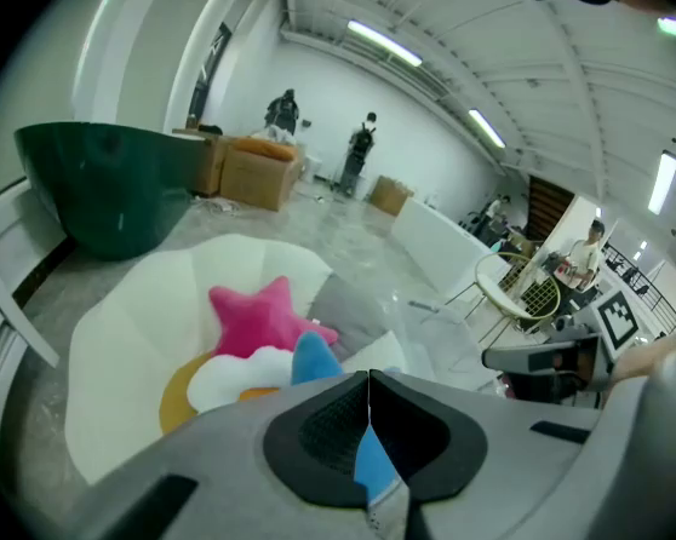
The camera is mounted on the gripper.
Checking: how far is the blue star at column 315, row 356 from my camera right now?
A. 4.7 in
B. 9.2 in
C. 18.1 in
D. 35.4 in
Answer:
B
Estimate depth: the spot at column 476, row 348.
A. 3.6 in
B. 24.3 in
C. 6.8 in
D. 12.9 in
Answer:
B
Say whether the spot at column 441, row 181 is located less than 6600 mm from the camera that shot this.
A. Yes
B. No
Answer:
A
